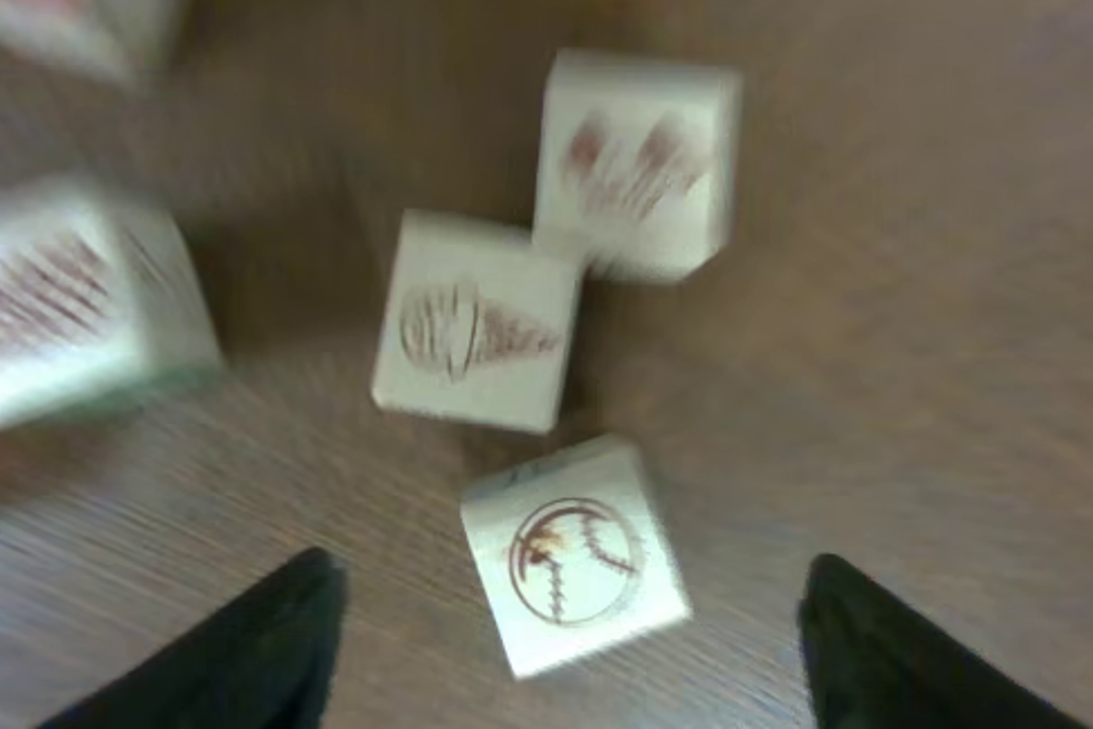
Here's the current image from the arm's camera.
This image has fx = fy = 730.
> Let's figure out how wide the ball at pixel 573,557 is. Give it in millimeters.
~21 mm
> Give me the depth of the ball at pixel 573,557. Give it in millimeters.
~117 mm
